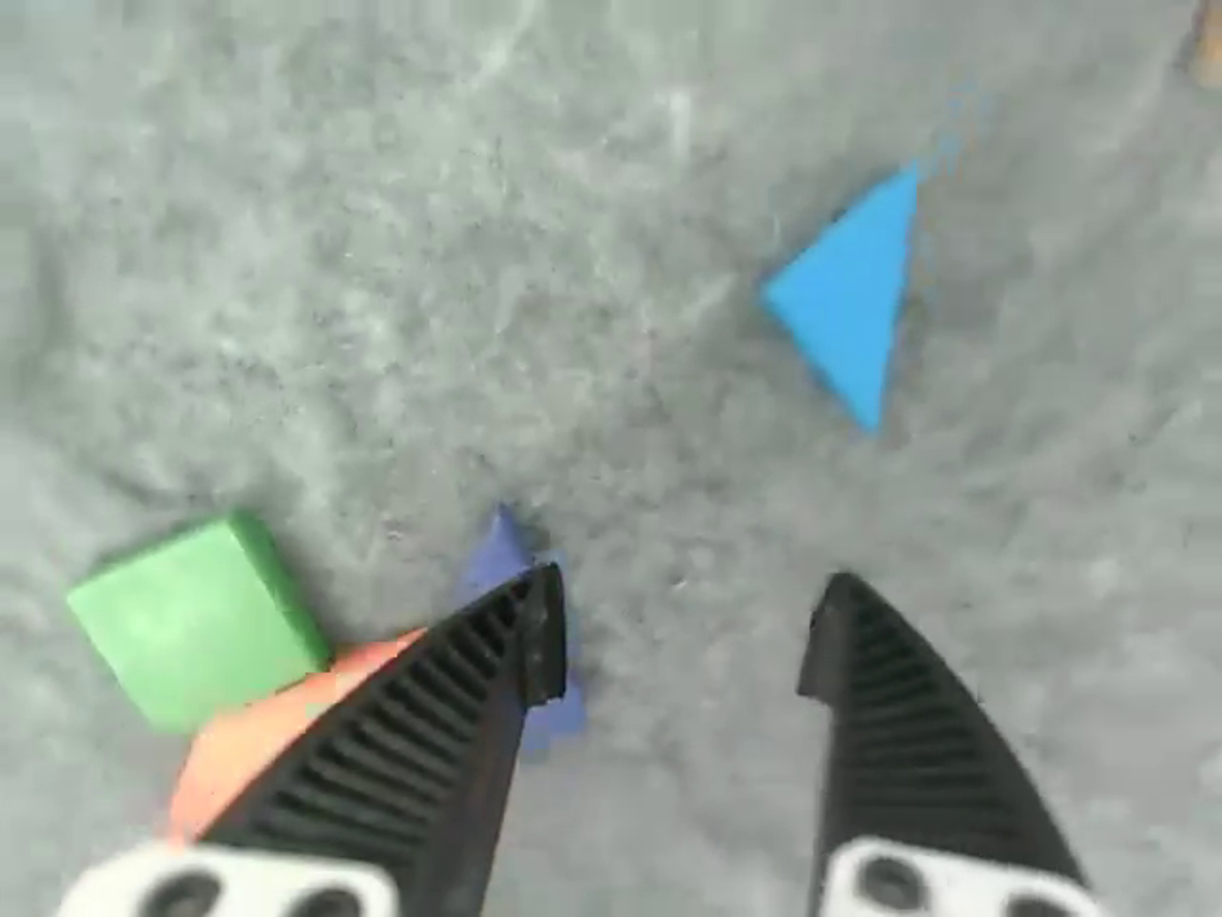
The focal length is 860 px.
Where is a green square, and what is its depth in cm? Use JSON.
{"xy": [191, 621], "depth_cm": 16.6}
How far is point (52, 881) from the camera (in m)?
0.19
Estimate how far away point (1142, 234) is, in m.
0.17
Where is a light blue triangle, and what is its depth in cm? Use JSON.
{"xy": [852, 306], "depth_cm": 16.0}
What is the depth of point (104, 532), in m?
0.17
